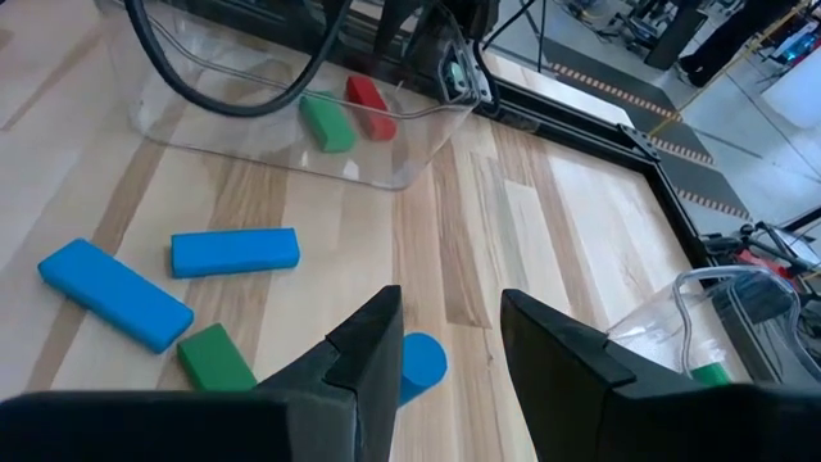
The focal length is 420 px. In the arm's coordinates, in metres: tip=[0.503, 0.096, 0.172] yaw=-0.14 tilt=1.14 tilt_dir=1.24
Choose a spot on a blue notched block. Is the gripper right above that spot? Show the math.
Blue notched block: pixel (81, 270)
Spot straight below the gripper: (321, 460)
Offset right in the picture ≈ -0.146 m
Offset up in the picture ≈ 0.071 m
Picture right, in the arm's axes = (cos(yaw), sin(yaw)) = (cos(-0.14), sin(-0.14)) = (0.990, -0.140)
Picture up, in the arm's axes = (-sin(yaw), cos(yaw)) = (0.140, 0.990)
Move = offset right × picture right + offset up × picture up = -0.146 × (0.990, -0.140) + 0.071 × (0.140, 0.990) = (-0.135, 0.091) m
Target = tip + move = (0.503, 0.096) + (-0.135, 0.091) = (0.368, 0.187) m
Length of the move = √((-0.135)² + 0.091²) = 0.163 m
Lined up (within 0.02 m)? 0.163 ≥ 0.02, so no
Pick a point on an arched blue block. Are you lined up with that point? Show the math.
Arched blue block: pixel (423, 352)
Spot straight below the gripper: (321, 460)
Offset right in the picture ≈ 0.034 m
Offset up in the picture ≈ 0.042 m
Picture right, in the arm's axes = (cos(yaw), sin(yaw)) = (cos(-0.14), sin(-0.14)) = (0.990, -0.140)
Picture up, in the arm's axes = (-sin(yaw), cos(yaw)) = (0.140, 0.990)
Move = offset right × picture right + offset up × picture up = 0.034 × (0.990, -0.140) + 0.042 × (0.140, 0.990) = (0.040, 0.037) m
Target = tip + move = (0.503, 0.096) + (0.040, 0.037) = (0.543, 0.133) m
Length of the move = √(0.040² + 0.037²) = 0.054 m
Lined up (within 0.02 m)? 0.054 ≥ 0.02, so no
